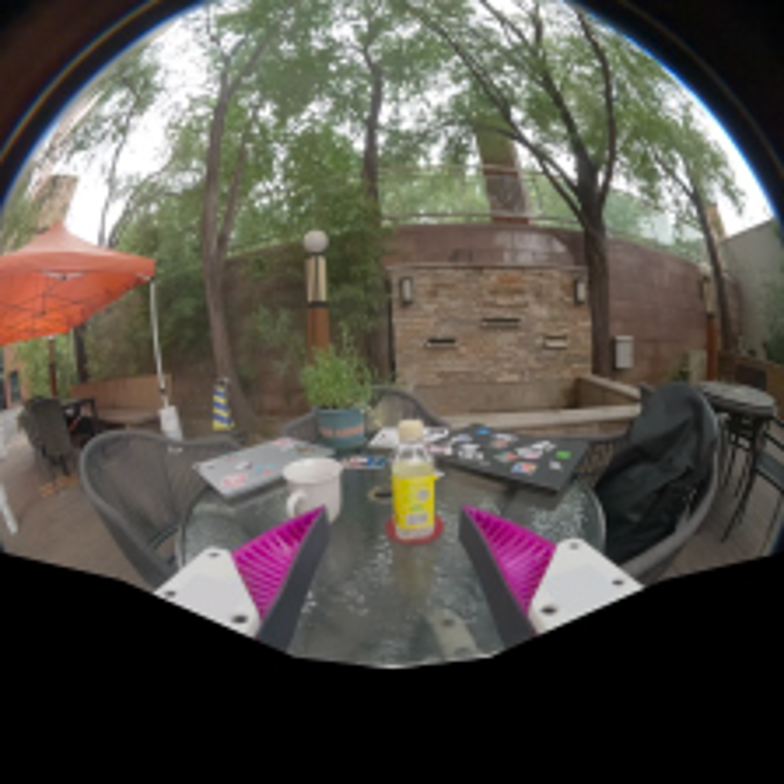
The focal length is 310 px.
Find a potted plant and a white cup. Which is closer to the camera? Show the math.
Potted plant: pixel (337, 383), depth ≈ 77.6 cm
White cup: pixel (313, 484), depth ≈ 42.8 cm
Comparison: 42.8 < 77.6
Closer: white cup
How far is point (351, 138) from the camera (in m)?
2.586
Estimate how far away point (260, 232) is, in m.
2.825
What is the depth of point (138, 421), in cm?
237.7
